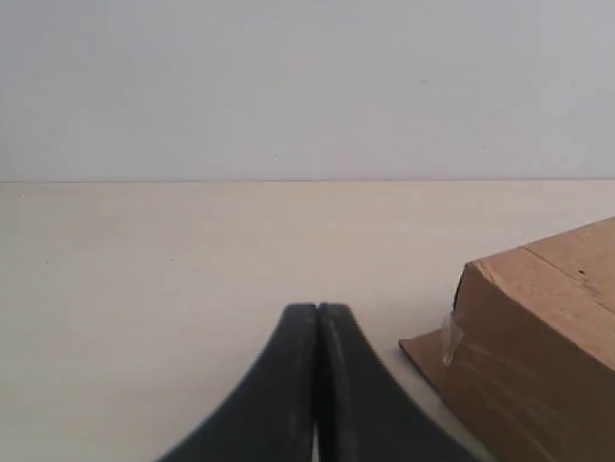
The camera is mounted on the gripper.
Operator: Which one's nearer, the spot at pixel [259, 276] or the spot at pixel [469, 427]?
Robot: the spot at pixel [469, 427]
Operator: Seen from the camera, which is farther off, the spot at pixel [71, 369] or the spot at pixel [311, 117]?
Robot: the spot at pixel [311, 117]
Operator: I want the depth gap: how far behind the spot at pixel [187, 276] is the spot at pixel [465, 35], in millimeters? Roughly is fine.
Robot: 83 mm
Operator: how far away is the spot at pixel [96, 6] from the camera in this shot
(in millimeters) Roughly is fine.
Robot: 587 mm
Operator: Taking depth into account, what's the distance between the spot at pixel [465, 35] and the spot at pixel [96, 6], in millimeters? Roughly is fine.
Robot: 393 mm
